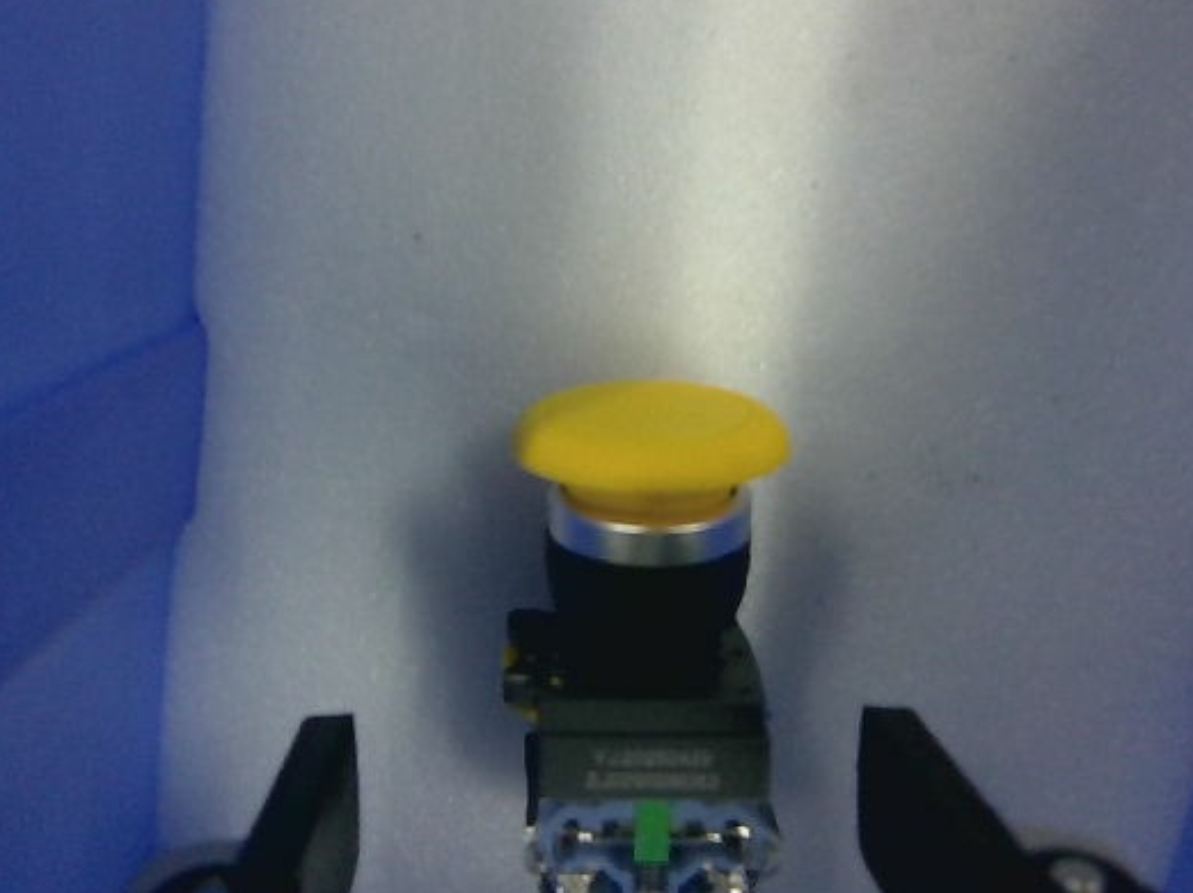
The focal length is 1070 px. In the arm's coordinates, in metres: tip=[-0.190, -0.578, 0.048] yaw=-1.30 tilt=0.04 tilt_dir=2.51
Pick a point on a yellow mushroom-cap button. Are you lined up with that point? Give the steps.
Yellow mushroom-cap button: at (642, 452)
Where the gripper would land: (604, 756)
Gap right in the image ≈ 0.006 m
Gap up in the image ≈ 0.048 m
Image right, in the arm's axes = (cos(yaw), sin(yaw)) = (cos(-1.30), sin(-1.30)) = (0.267, -0.964)
Image up, in the arm's axes = (-sin(yaw), cos(yaw)) = (0.964, 0.267)
Move = gap right × image right + gap up × image up = 0.006 × (0.267, -0.964) + 0.048 × (0.964, 0.267) = (0.048, 0.007) m
New position = tip + move = (-0.190, -0.578) + (0.048, 0.007) = (-0.142, -0.571) m
Distance to move = √(0.048² + 0.007²) = 0.049 m
Lined up (within 0.02 m)? 0.049 ≥ 0.02, so no
